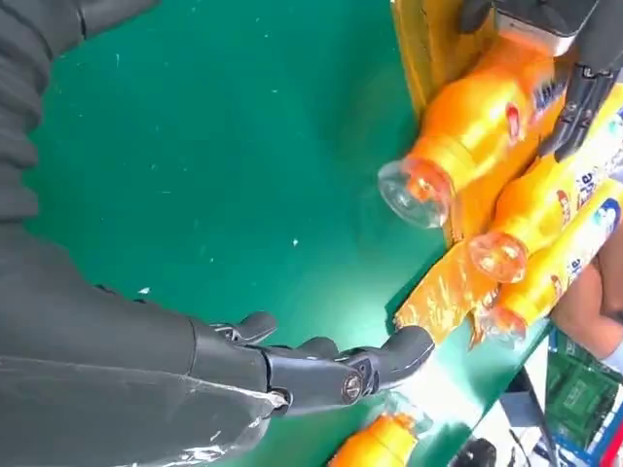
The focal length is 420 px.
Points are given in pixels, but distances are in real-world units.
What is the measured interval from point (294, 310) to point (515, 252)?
23.9 cm

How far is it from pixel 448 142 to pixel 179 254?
0.207m

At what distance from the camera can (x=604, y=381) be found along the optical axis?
1955 millimetres

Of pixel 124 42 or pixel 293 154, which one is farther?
pixel 293 154

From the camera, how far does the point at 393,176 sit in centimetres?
31.9

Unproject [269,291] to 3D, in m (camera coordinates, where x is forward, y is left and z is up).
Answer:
(0.316, 0.031, -0.043)

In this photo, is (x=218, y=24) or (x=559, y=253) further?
(x=559, y=253)

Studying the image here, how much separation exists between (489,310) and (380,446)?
0.237 meters

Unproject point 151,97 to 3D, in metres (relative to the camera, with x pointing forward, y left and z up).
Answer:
(0.218, 0.082, 0.069)

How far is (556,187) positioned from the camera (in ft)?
1.405

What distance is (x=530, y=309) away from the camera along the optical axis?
0.517 m

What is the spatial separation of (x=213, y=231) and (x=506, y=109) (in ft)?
0.783

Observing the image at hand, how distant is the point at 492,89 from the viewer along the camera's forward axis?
0.318 metres

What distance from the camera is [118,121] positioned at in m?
0.212

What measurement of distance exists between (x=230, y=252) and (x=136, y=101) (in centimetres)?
10.9

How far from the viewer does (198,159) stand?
0.804 feet

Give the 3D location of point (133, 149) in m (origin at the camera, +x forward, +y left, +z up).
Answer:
(0.221, 0.092, 0.044)

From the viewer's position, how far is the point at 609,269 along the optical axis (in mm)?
705

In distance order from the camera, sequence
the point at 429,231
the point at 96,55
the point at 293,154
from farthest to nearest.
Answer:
the point at 429,231 → the point at 293,154 → the point at 96,55

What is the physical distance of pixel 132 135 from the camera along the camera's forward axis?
219 millimetres

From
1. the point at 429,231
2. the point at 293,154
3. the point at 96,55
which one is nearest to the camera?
the point at 96,55

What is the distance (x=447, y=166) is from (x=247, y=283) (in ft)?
0.550

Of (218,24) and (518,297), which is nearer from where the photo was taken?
(218,24)
